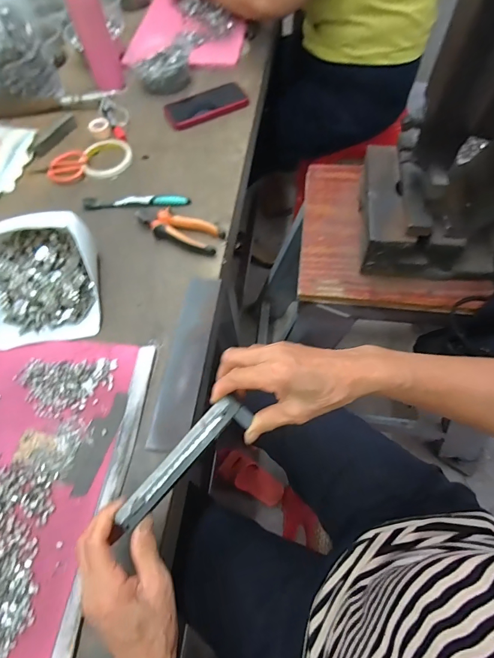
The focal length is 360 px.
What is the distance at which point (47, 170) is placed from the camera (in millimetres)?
676

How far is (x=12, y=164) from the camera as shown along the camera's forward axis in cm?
67.9

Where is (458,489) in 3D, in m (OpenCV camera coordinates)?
(0.289, 0.219, 0.497)

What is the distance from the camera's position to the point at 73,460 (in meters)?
0.43

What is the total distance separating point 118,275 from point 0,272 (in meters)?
0.16

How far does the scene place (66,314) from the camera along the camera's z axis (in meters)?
0.52

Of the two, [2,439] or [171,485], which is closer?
[171,485]

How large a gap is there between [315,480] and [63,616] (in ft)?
1.10

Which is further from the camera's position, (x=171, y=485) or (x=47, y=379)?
(x=47, y=379)

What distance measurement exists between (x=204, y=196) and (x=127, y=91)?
353mm

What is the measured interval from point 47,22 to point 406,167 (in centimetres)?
94.1

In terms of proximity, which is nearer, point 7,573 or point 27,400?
point 7,573

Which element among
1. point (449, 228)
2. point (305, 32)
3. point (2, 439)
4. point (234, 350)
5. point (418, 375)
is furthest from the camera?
point (305, 32)

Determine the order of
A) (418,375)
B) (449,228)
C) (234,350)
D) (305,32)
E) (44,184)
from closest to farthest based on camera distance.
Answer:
(418,375) < (234,350) < (449,228) < (44,184) < (305,32)

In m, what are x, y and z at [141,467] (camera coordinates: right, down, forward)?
(-0.123, 0.163, 0.427)

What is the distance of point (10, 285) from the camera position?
20.15 inches

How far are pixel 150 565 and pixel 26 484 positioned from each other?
19.5 cm

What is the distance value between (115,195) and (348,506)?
0.63 metres

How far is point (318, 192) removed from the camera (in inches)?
26.54

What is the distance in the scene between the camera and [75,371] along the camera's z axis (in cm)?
47.3

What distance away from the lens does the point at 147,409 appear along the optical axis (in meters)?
0.45

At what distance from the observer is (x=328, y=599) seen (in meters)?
0.41

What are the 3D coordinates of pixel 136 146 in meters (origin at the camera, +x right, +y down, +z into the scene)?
(-0.211, -0.351, 0.699)
